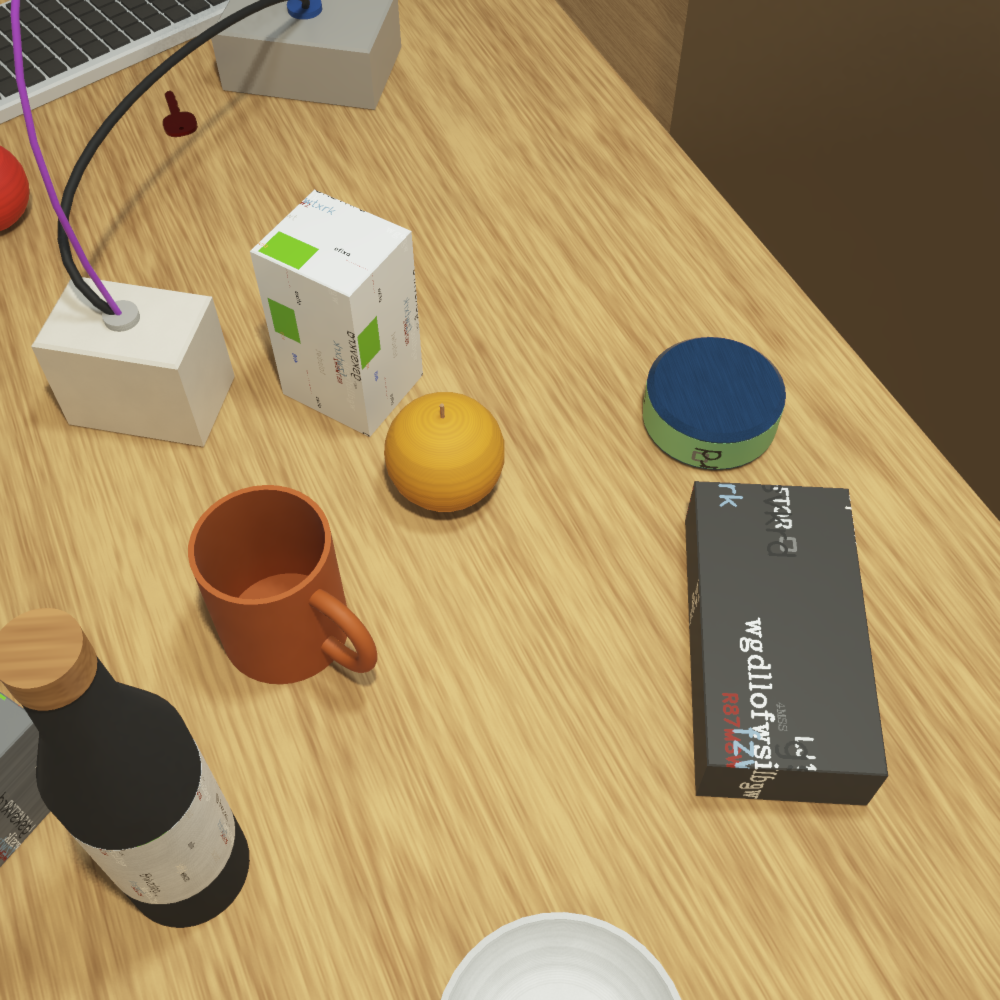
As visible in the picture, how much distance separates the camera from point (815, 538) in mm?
637

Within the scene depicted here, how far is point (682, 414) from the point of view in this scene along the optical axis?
695 mm

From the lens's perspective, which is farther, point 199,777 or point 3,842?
point 3,842

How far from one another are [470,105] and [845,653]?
0.547 m

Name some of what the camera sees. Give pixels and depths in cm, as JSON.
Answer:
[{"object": "bottle", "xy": [124, 775], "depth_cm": 43.4}]

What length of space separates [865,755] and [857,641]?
63mm

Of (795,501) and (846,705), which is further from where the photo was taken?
(795,501)

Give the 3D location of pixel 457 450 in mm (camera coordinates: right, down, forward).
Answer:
(-24, -28, 648)

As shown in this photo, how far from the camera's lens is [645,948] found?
52.8 centimetres

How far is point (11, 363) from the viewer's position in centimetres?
76.4

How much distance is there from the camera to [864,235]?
4.180 ft

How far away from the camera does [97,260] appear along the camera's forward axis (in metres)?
0.820

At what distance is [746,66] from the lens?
4.495 ft

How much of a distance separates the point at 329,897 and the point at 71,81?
684mm

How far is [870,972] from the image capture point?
547mm

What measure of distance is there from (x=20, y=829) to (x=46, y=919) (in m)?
0.046

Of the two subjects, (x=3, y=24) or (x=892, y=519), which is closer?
(x=892, y=519)

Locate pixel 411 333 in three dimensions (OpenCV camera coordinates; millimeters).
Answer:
(-55, -103, 716)
